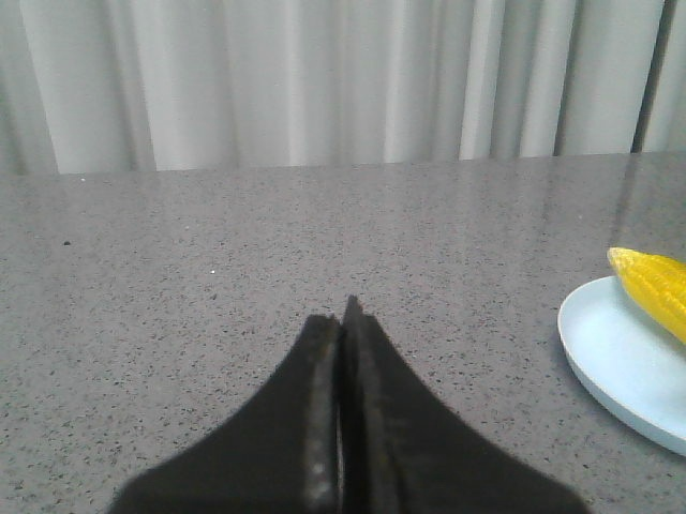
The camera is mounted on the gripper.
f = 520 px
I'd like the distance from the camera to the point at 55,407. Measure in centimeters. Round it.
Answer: 32
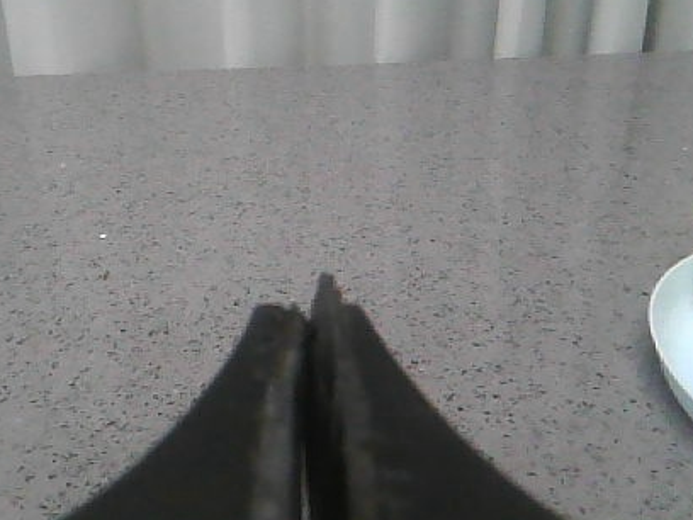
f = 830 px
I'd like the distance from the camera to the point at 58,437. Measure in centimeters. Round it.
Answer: 33
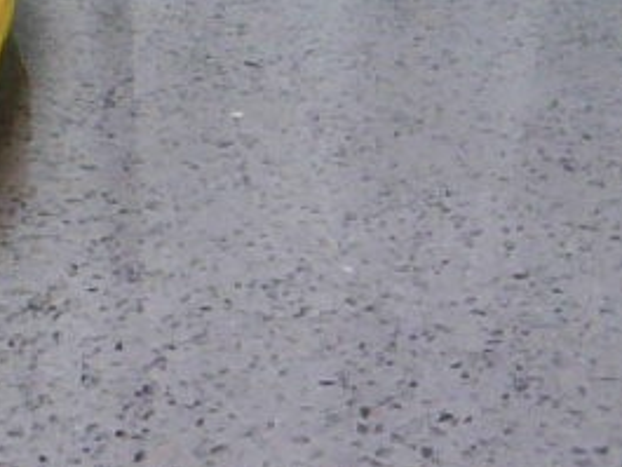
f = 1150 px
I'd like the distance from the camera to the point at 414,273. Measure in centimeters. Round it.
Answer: 26
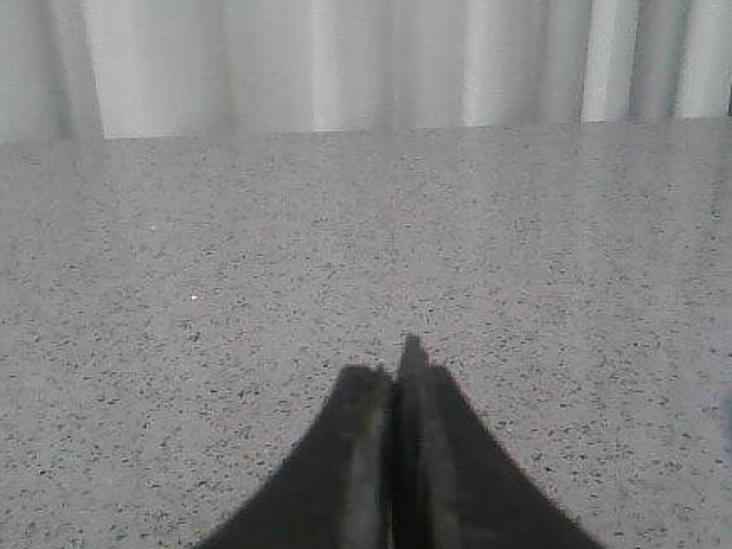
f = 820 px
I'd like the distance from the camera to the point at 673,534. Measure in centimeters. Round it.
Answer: 31
